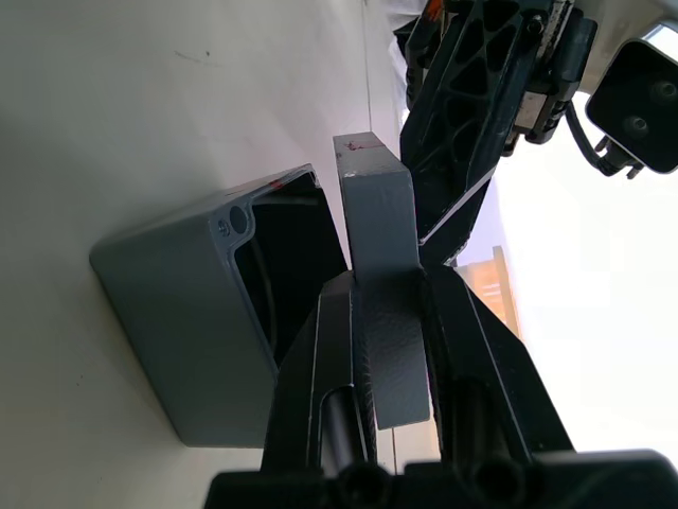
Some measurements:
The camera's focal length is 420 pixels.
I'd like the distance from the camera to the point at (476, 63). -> Around 11.7 centimeters.
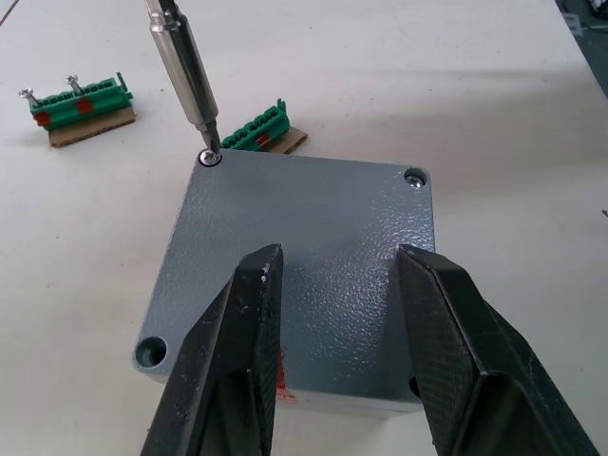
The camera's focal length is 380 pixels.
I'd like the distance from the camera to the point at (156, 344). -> Around 9.5 centimeters.
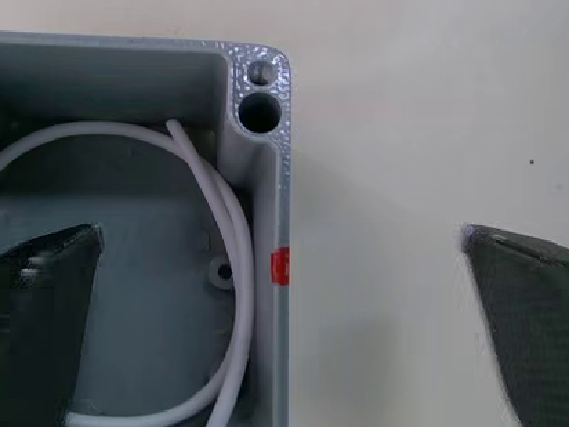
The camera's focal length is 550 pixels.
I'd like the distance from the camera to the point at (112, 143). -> Around 11.5 centimeters.
